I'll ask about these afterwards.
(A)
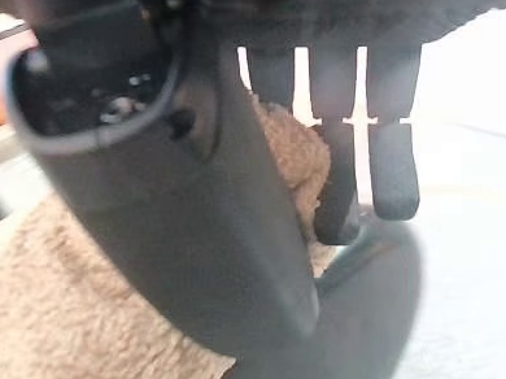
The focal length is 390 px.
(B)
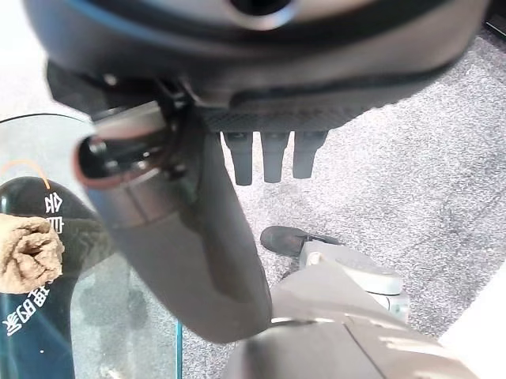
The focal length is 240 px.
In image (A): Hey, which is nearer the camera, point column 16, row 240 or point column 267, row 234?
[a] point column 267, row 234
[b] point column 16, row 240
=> [a]
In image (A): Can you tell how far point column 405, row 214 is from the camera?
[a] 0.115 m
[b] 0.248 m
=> [a]
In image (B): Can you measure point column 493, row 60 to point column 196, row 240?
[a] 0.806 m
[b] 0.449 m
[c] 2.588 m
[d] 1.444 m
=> [a]
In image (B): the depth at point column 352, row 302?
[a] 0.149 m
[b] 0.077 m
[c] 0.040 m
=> [a]
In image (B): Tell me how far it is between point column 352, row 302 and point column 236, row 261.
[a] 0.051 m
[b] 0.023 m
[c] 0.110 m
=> [c]
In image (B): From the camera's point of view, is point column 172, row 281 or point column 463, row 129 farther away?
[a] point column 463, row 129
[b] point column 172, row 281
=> [a]
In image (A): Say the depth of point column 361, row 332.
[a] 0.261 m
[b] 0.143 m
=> [b]
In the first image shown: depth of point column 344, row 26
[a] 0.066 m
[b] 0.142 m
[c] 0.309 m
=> [a]
